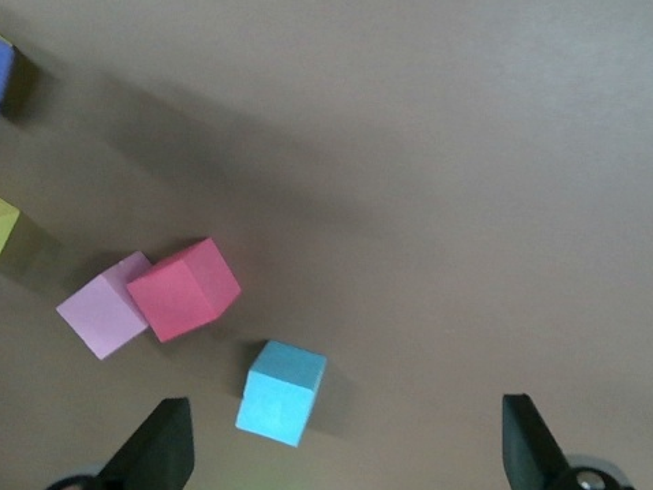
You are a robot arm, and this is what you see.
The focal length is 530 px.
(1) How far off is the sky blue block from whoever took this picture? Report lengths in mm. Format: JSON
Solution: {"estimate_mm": 458}
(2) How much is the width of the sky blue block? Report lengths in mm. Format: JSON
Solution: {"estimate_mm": 62}
